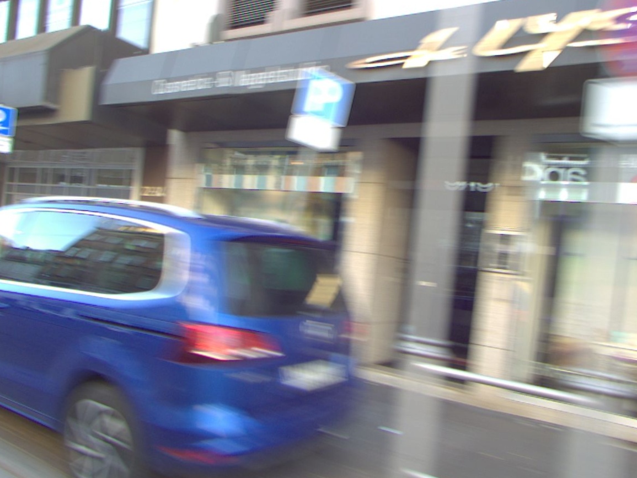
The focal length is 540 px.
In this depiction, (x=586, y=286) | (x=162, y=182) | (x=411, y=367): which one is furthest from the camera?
(x=162, y=182)

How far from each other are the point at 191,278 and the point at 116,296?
602mm

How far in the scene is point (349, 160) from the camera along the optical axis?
864 centimetres

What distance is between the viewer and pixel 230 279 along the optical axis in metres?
2.99

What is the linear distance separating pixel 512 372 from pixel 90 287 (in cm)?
436

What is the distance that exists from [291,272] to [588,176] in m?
4.32

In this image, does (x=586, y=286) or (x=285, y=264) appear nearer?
(x=285, y=264)

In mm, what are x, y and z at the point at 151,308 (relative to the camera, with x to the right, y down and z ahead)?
(-922, 375, 3033)

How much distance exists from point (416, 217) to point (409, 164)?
0.73 meters

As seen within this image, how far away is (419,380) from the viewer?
6431 millimetres

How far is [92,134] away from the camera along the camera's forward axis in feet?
30.0

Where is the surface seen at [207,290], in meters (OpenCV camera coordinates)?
(-0.59, 0.27, 2.92)

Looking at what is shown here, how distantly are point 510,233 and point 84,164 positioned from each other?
35.4 ft

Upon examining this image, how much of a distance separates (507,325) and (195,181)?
5.31 m

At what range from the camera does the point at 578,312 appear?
5977mm

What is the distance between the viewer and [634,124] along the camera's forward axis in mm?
2184

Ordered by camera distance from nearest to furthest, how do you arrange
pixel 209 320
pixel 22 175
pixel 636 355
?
pixel 209 320, pixel 636 355, pixel 22 175

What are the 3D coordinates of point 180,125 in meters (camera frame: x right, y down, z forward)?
(-2.16, -1.70, 8.78)

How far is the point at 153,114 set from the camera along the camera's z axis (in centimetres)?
795

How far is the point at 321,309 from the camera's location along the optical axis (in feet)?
11.3

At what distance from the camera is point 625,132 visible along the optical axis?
220 centimetres

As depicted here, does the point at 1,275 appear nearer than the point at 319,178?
Yes

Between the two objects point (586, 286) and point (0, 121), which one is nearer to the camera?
point (586, 286)
